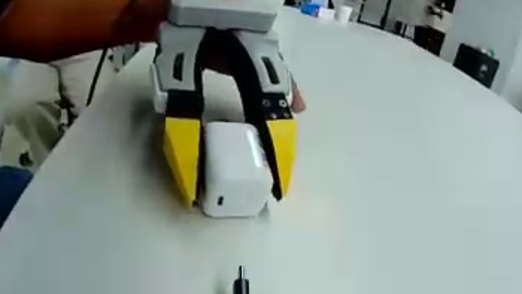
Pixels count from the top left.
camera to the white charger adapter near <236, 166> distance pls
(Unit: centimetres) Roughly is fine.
Around 17 centimetres.

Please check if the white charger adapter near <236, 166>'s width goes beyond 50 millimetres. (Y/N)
N.

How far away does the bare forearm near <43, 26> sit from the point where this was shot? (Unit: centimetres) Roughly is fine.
Around 25 centimetres.

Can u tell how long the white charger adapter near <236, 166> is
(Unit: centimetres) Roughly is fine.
Around 6 centimetres.

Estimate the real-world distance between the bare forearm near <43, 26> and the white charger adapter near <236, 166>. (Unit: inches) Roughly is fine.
Around 11 inches.

